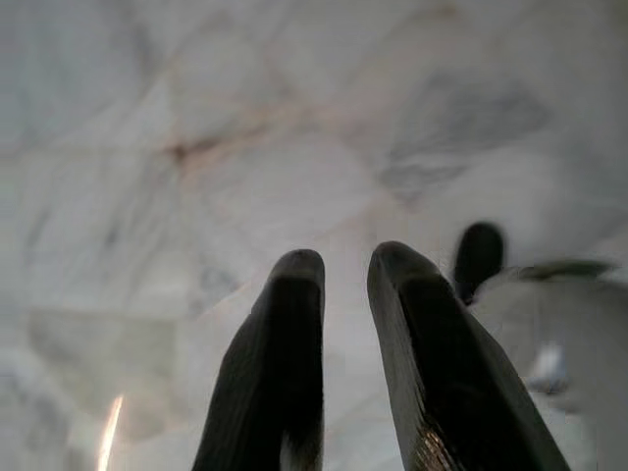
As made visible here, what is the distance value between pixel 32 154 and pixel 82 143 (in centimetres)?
12.9

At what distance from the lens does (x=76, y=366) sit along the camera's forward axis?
34.38 inches

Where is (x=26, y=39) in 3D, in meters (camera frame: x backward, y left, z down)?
(-0.831, 0.607, -0.411)

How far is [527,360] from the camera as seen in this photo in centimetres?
24.1

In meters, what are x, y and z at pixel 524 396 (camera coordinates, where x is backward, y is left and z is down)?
(-0.063, -0.032, 0.025)

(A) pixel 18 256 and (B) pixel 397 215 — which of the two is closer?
(B) pixel 397 215

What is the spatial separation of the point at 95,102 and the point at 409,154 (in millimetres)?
636

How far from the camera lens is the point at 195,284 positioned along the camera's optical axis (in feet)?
2.494

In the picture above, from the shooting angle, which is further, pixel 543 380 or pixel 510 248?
pixel 510 248

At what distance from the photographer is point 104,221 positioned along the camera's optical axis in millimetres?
818

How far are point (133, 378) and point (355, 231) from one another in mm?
566

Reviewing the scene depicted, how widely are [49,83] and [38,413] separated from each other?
729 millimetres

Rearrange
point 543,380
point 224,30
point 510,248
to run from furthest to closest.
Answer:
1. point 224,30
2. point 510,248
3. point 543,380

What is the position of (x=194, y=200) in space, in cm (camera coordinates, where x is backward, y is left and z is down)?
(-74.7, 23.1, -6.8)

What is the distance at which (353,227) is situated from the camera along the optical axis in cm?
66.9

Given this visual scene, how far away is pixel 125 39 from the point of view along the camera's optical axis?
79.0cm

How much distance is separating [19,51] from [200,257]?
0.596 meters

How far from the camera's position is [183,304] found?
2.547 feet

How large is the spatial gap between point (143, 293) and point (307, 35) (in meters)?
0.582

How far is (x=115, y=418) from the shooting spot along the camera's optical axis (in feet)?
2.828

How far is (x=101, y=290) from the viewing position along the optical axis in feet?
2.735

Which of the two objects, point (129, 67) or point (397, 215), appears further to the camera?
point (129, 67)

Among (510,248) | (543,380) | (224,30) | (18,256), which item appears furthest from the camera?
(18,256)
